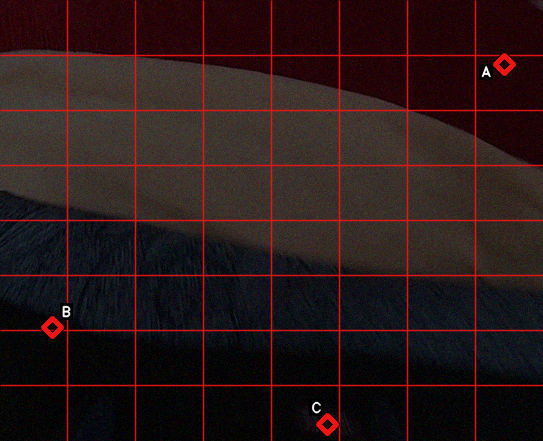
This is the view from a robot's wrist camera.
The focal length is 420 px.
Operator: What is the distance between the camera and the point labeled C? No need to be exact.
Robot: 13 cm
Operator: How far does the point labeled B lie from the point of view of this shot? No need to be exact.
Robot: 14 cm
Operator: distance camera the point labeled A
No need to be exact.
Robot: 14 cm
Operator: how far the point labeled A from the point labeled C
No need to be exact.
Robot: 15 cm
